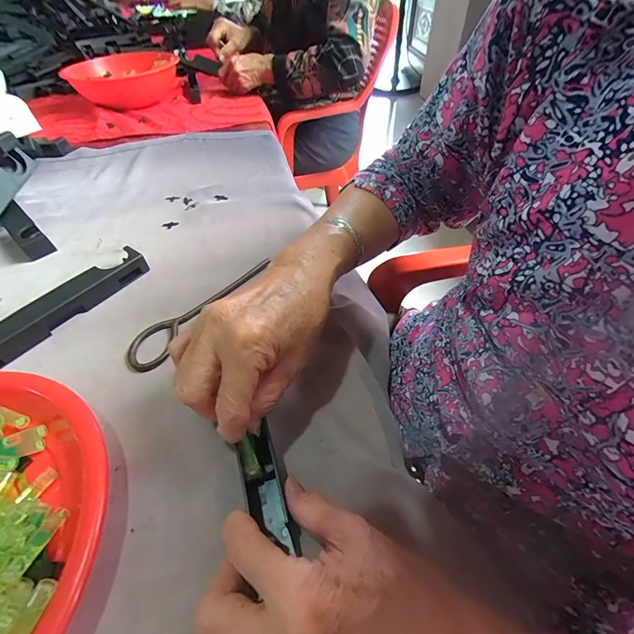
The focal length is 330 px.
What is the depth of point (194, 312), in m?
0.341
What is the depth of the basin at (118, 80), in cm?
77.1
